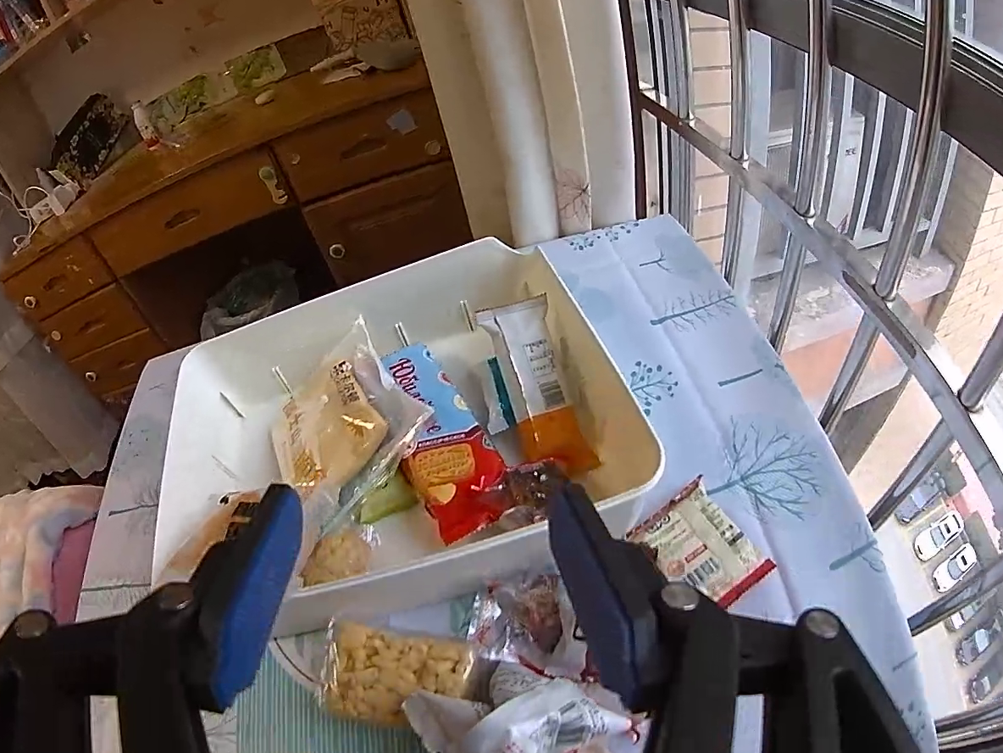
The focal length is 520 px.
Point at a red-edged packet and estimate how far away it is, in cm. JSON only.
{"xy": [453, 461], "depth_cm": 33.8}
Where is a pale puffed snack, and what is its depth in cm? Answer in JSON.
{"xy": [373, 667], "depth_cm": 26.8}
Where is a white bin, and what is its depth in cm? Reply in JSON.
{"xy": [218, 454], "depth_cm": 41.8}
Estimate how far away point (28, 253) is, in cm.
100.3
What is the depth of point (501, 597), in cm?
28.1
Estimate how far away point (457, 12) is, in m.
0.403
